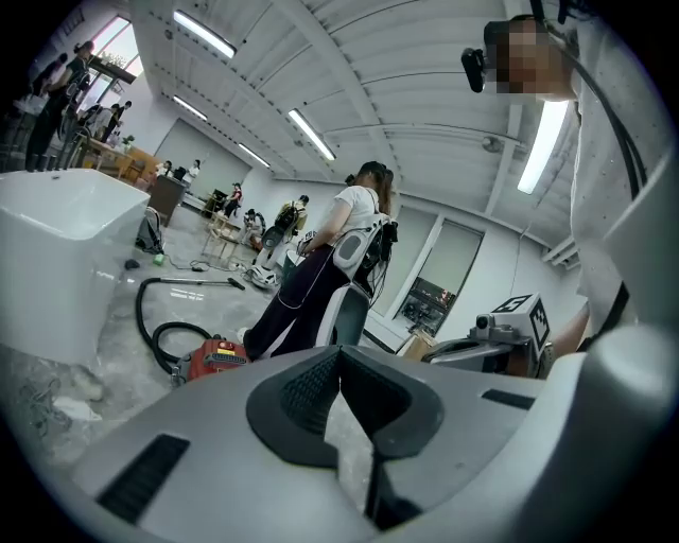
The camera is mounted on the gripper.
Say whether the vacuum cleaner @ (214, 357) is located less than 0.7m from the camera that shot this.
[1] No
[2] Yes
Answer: [2]
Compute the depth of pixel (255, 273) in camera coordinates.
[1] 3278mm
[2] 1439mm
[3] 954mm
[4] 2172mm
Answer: [4]
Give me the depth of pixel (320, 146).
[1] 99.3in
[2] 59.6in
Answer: [1]
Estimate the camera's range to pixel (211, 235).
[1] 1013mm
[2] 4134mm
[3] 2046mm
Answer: [3]
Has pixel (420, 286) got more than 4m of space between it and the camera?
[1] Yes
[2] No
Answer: [2]
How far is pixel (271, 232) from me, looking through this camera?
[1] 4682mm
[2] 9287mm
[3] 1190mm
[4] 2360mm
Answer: [4]
